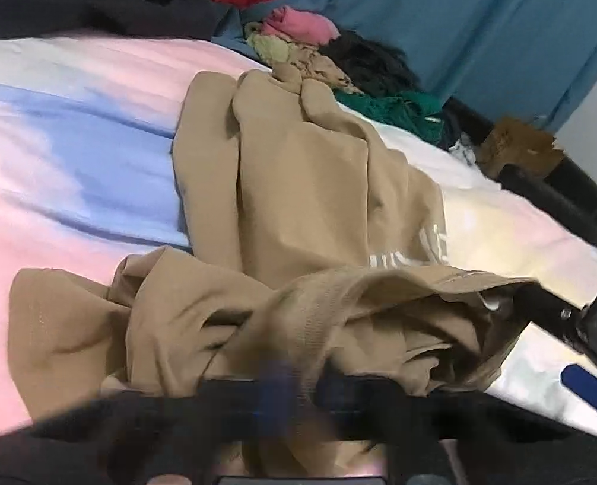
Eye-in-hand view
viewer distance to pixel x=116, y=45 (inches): 18
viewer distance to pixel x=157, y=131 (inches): 14
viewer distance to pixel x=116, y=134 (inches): 13
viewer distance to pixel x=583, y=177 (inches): 63
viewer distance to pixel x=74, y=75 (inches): 14
